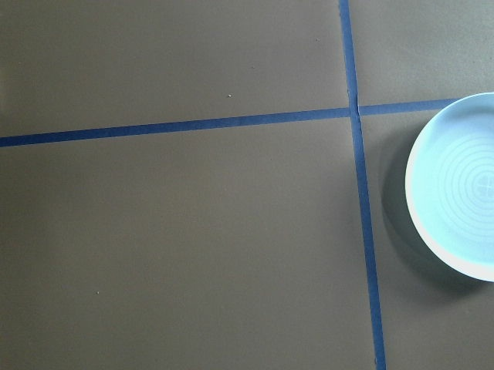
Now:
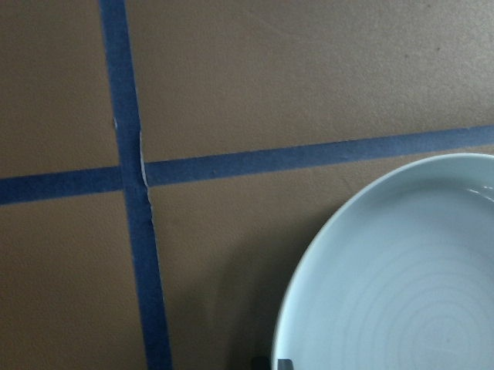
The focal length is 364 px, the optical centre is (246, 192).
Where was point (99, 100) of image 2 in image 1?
[342, 82]
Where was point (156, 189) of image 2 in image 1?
[363, 116]
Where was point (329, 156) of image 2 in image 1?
[437, 105]
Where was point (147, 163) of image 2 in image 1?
[360, 106]
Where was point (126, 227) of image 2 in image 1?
[350, 131]
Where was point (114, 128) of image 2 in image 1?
[347, 92]
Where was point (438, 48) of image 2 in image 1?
out of view
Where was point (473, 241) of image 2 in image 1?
out of view
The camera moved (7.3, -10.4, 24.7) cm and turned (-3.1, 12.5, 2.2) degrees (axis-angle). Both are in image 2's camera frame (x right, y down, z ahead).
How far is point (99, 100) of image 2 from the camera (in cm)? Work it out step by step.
In image 1: (342, 82)
Lens distortion: small
Corrected for the turn = (342, 82) rotated by (3.1, -12.5, -2.2) degrees = (257, 62)
Disparity in x = 257 − 99 = 158 px
Pixels from centre = 257 − 246 = 11 px
Depth = (focal length × move right − pixels from centre × move ahead) / disparity = (364 × 7.3 − 11 × 24.7) / 158 = (2657.2 − 271.7) / 158 = 2385.5 / 158 = 15.1 cm
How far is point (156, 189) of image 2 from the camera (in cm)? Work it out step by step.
In image 1: (363, 116)
Lens distortion: small
Corrected for the turn = (363, 116) rotated by (3.1, -12.5, -2.2) degrees = (278, 96)
Disparity in x = 278 − 156 = 122 px
Pixels from centre = 278 − 246 = 32 px
Depth = (focal length × move right − pixels from centre × move ahead) / disparity = (364 × 7.3 − 32 × 24.7) / 122 = (2657.2 − 790.4) / 122 = 1866.8 / 122 = 15.3 cm
